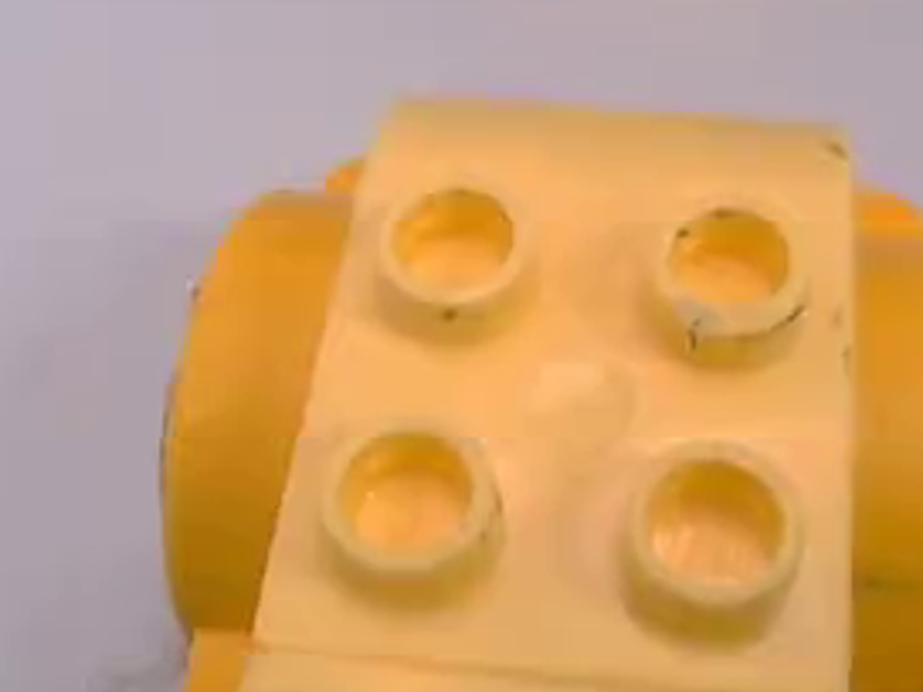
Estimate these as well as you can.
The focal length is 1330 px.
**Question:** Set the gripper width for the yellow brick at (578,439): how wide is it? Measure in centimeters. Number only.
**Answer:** 3.0

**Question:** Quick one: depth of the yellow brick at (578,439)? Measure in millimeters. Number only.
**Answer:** 73

